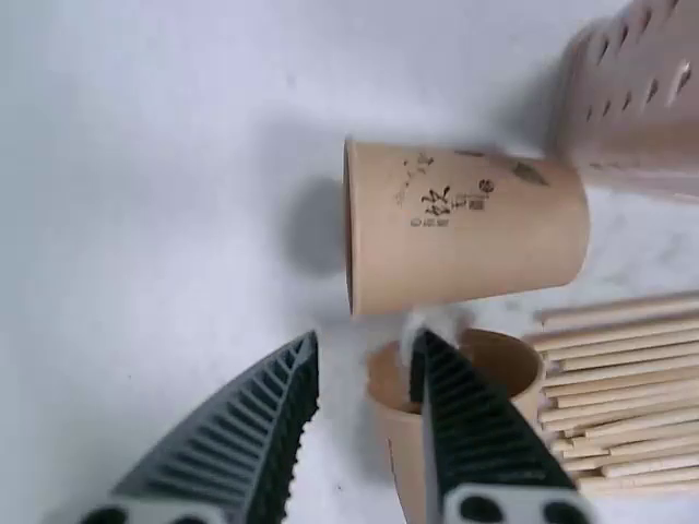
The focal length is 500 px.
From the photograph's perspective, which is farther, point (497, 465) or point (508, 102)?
point (508, 102)

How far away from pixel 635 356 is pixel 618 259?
0.152 ft

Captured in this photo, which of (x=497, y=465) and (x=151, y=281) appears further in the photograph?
(x=151, y=281)

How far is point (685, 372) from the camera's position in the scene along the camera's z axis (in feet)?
0.763

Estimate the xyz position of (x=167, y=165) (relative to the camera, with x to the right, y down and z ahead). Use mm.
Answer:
(-79, -42, 230)

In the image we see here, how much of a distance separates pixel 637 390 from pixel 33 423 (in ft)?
0.990

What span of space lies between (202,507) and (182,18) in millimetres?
210

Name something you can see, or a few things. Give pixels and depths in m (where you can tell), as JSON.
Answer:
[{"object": "chopsticks", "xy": [623, 382], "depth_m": 0.235}, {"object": "basket", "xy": [644, 99]}]

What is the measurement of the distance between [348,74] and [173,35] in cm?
8.0

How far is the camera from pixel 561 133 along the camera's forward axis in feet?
0.707

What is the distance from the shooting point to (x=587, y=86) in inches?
7.59

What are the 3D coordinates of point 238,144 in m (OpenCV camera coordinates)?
(-0.046, -0.051, 0.230)

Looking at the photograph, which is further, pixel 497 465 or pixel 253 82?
pixel 253 82

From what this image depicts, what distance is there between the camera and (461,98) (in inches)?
8.90

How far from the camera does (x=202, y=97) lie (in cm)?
22.7

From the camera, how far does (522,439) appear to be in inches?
3.59

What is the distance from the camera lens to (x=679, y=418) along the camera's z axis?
23.9 centimetres

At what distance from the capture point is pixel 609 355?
9.16 inches
